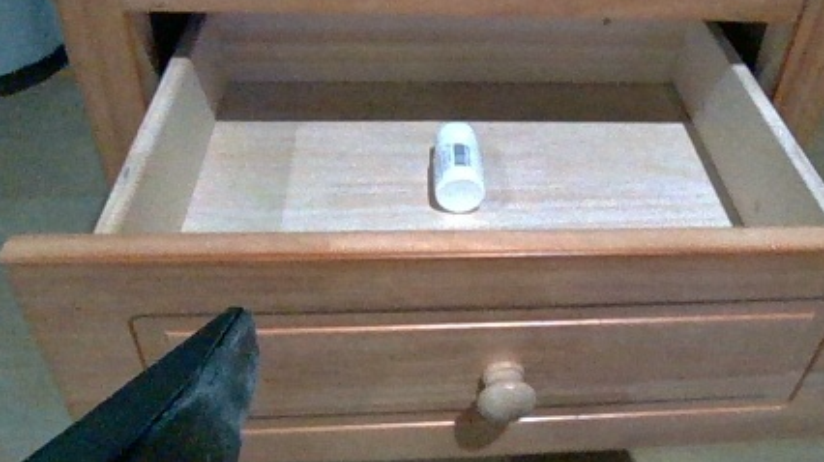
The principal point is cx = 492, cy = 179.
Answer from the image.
Could you estimate the x, y, z coordinates of the knob relative to the camera? I'd like them in cm, and the axes are x right, y down, z forward.

(0.6, 8.9, 31.3)

